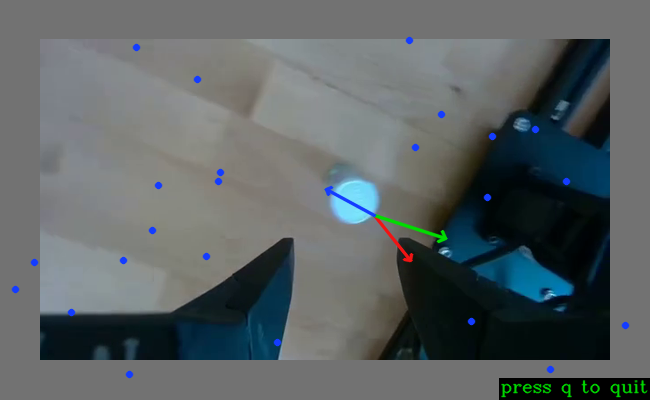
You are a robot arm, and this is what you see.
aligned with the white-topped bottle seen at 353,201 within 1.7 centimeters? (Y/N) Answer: Y.
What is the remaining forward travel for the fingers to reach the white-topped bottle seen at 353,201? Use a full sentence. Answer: Depth-wise, along the approach, the white-topped bottle seen at 353,201 lies in front of the fingers by 5.3 centimeters.
